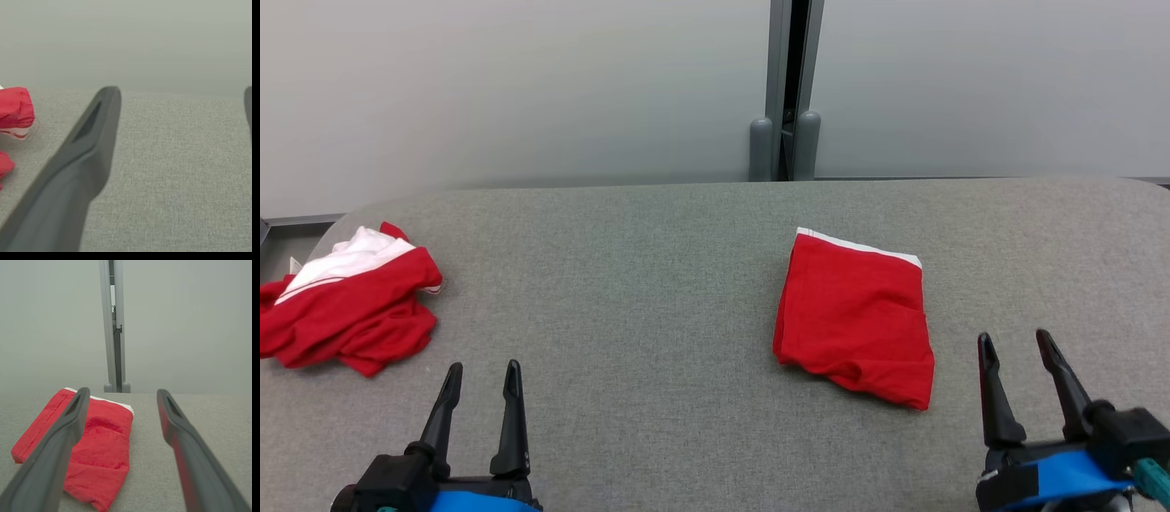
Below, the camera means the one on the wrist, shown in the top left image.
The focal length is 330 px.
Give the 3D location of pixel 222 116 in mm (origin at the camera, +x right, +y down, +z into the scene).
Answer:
(123, -11, 415)

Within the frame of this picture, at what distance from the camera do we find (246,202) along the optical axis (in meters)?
0.285

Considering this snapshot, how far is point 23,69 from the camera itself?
83.2cm

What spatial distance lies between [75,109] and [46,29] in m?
0.396

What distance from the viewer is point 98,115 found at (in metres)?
0.095

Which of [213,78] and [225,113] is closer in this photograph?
[225,113]

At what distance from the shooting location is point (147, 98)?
0.469 m

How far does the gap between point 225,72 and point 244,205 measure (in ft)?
1.770

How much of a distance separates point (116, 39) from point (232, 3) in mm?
277

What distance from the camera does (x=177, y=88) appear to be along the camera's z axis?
80.2 centimetres

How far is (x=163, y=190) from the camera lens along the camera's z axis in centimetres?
30.5

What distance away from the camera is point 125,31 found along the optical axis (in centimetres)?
74.7

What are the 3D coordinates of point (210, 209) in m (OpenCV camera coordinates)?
(0.071, 0.070, 0.284)

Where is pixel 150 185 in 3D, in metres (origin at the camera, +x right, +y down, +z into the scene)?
(0.023, 0.053, 0.312)

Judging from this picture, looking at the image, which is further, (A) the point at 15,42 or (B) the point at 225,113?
(A) the point at 15,42

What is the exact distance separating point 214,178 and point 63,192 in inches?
10.25

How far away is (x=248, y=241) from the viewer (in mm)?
256

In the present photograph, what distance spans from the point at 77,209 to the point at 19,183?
26.5 cm

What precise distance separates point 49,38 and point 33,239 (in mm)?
765

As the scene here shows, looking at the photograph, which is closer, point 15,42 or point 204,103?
point 204,103

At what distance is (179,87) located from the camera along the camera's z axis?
0.797 meters
